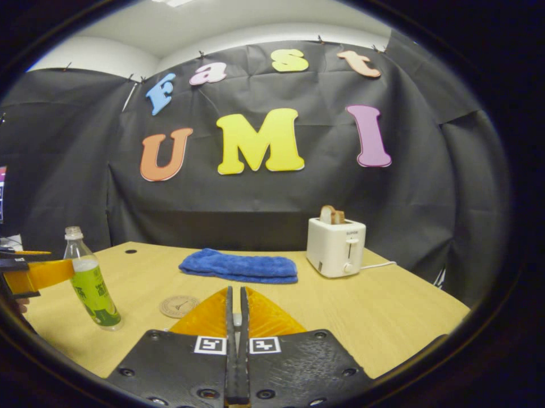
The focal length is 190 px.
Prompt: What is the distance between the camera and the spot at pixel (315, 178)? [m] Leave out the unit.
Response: 0.663

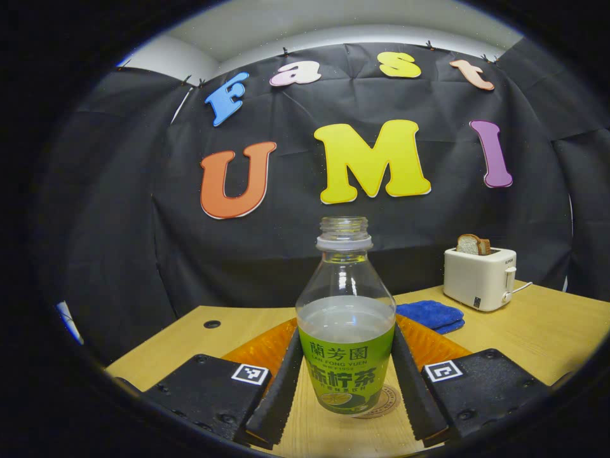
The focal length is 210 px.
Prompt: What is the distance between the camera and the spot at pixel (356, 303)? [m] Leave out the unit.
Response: 0.094

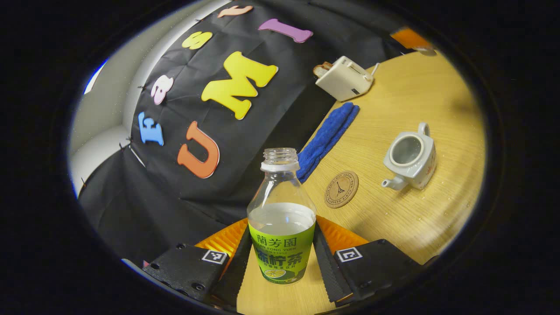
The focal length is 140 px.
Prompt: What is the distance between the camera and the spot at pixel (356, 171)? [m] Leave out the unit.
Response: 0.253

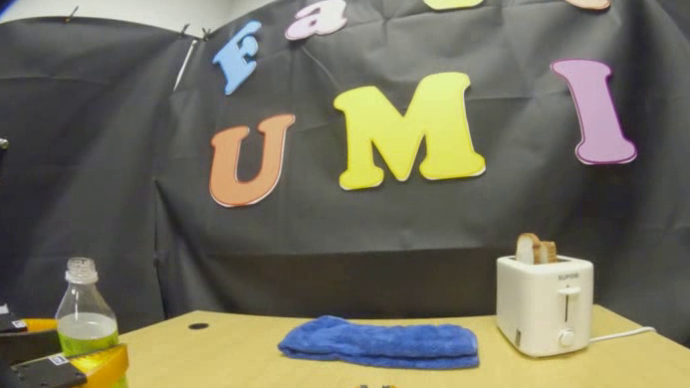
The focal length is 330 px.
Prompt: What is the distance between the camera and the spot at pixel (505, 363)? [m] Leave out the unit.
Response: 0.362

